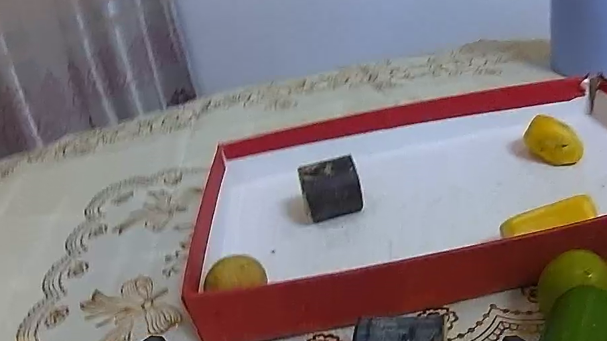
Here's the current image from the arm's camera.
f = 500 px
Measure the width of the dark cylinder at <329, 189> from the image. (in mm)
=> Roughly 35 mm
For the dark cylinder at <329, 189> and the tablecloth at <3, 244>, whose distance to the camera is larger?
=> The tablecloth
